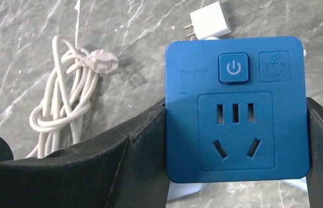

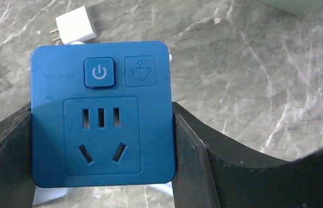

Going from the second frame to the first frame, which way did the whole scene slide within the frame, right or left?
Right.
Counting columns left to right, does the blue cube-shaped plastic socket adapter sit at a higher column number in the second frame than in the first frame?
No.
